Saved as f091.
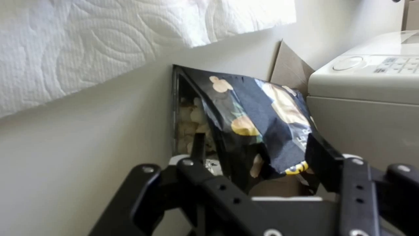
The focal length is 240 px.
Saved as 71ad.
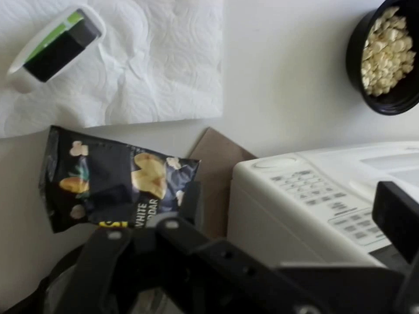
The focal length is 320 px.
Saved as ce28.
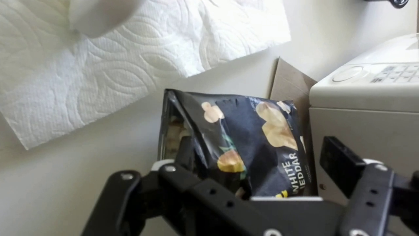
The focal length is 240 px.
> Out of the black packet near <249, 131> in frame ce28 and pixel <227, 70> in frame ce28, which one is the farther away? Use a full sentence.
Of the pair the black packet near <249, 131> in frame ce28 and pixel <227, 70> in frame ce28, the one farther out is pixel <227, 70> in frame ce28.
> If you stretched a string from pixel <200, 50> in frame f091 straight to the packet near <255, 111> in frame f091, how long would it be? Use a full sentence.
Measured in 3D, the distance from pixel <200, 50> in frame f091 to the packet near <255, 111> in frame f091 is 6.9 cm.
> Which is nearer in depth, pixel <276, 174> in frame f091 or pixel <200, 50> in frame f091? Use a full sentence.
Between pixel <276, 174> in frame f091 and pixel <200, 50> in frame f091, the one closer to the camera is pixel <276, 174> in frame f091.
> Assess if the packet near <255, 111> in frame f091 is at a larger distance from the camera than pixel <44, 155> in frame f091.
yes
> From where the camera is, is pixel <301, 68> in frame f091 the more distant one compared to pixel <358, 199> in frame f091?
yes
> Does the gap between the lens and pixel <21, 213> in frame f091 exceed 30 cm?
no
